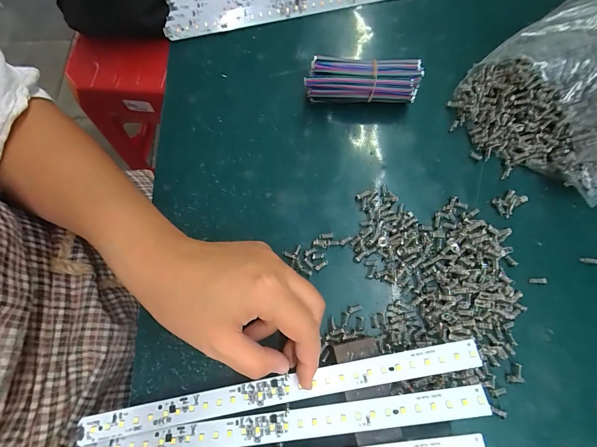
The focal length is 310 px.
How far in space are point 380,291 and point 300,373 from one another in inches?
3.69

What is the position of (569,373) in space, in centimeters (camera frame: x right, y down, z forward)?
(20.9, 11.6, 23.6)

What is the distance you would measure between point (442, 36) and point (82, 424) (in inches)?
19.07

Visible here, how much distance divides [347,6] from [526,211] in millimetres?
289

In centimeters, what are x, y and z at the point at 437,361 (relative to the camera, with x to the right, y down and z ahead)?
(9.6, 9.5, 21.2)

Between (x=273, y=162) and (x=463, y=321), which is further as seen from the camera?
(x=273, y=162)

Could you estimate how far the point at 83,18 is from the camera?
0.70 metres

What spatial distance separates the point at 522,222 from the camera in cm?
27.0

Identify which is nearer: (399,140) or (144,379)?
(144,379)

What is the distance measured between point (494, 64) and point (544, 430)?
0.31m

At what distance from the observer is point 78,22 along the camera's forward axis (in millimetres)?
710

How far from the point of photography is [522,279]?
255 mm

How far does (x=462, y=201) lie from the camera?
10.76 inches

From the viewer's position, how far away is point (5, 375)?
0.19 meters

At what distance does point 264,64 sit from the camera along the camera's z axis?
325 millimetres

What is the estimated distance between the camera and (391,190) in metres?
0.28

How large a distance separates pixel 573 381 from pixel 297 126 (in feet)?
1.02

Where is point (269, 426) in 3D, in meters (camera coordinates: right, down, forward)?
(-0.021, 0.142, 0.214)

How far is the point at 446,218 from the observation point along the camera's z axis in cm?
26.8

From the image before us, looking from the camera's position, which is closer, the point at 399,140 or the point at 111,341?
the point at 111,341

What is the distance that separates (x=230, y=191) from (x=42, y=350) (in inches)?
7.45
